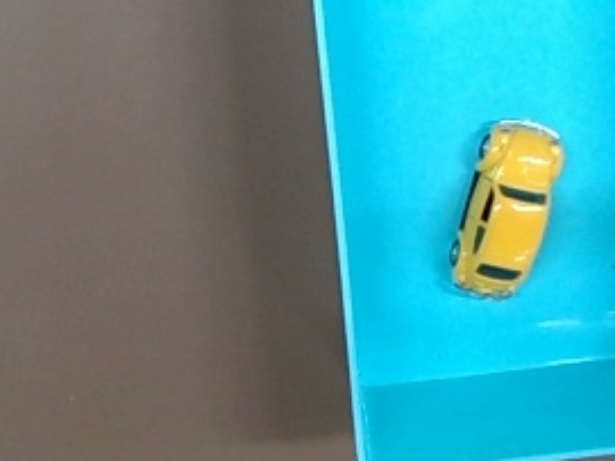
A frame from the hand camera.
the car seen at (507, 241) camera range ... 540 mm
d(the point at (239, 246), the point at (396, 244)) ... 100 mm
direct distance the point at (78, 114)–the car seen at (507, 241) ... 273 mm
the point at (78, 114) observed depth ... 534 mm
